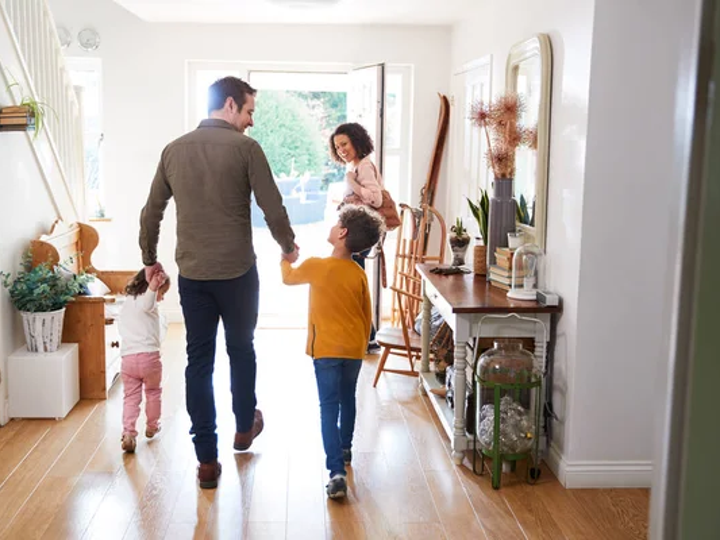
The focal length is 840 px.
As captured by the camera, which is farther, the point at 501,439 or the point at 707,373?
the point at 501,439

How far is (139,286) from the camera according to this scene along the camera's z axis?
3.92m

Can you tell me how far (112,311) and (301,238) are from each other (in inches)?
218

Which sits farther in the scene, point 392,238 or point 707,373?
point 392,238

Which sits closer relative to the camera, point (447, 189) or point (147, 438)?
point (147, 438)

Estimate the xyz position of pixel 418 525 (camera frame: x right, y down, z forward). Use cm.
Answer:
(22, 97, 316)

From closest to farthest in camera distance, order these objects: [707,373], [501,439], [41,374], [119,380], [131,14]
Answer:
[707,373]
[501,439]
[41,374]
[119,380]
[131,14]

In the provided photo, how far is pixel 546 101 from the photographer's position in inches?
149

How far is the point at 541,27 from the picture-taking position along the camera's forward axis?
13.1 ft

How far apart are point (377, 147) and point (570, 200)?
274cm

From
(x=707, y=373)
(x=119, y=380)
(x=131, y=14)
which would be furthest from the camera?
(x=131, y=14)

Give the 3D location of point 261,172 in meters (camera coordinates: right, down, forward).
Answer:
(-0.39, -0.39, 3.29)

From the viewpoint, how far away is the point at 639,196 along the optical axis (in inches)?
133

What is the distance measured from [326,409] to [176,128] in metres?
3.93

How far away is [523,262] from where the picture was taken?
12.4 feet

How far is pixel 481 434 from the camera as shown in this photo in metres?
3.60

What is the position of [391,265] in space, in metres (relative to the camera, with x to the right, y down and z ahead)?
(0.27, -0.04, 7.22)

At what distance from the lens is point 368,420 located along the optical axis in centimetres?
443

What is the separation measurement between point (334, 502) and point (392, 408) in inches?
52.9

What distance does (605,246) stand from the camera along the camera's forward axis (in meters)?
3.40

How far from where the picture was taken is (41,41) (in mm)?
4916

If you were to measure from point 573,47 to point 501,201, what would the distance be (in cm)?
85

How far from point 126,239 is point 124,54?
147cm
